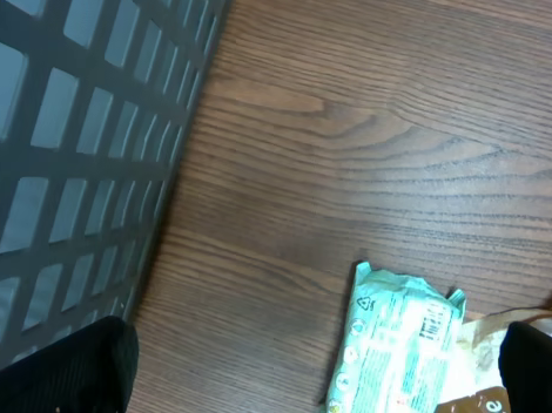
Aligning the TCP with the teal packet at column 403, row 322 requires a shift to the right.
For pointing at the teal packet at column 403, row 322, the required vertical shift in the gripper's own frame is down.
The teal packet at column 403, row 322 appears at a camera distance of 25.7 centimetres.
